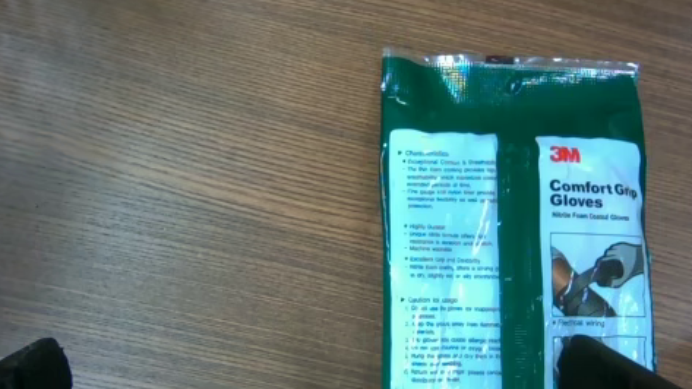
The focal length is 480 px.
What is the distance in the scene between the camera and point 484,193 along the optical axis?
231 millimetres

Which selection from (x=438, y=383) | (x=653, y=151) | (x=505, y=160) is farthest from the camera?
(x=653, y=151)

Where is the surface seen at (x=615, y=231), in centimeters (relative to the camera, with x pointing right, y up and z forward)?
(12.9, -1.8, 23.4)

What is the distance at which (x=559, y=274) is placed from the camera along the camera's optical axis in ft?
0.744

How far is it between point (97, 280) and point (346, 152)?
0.444ft

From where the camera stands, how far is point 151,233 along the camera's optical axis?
0.225 meters

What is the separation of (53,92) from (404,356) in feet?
0.698

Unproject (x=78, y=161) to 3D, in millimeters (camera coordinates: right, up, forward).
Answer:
(-132, 16, 225)

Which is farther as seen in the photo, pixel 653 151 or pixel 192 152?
pixel 653 151

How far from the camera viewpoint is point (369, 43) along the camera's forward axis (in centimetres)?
25.0

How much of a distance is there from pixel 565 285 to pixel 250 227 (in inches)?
5.94

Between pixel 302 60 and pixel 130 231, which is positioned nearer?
pixel 130 231

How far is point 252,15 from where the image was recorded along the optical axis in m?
0.245

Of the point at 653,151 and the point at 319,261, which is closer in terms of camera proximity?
the point at 319,261

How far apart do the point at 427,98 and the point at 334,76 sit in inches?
1.93

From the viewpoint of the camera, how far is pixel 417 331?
21.7 centimetres

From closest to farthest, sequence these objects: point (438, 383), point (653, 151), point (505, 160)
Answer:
point (438, 383) < point (505, 160) < point (653, 151)

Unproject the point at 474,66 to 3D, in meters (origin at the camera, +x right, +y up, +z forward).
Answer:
(0.067, 0.067, 0.251)

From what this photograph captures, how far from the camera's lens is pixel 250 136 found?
0.775ft

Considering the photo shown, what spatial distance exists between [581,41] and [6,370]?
284 mm

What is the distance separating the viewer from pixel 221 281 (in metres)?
0.225

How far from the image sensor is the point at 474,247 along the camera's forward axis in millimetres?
226

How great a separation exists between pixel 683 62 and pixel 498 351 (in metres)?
0.189
